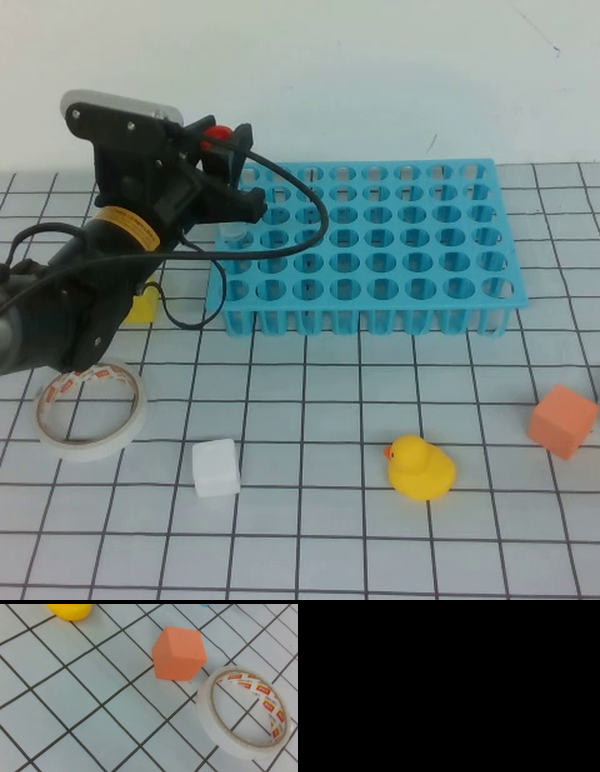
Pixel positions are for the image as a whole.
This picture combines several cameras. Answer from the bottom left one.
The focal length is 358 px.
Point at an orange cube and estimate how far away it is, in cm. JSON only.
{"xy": [179, 653], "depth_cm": 32.3}
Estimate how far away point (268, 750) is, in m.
0.329
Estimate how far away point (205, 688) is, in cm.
34.2
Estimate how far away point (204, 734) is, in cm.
33.7
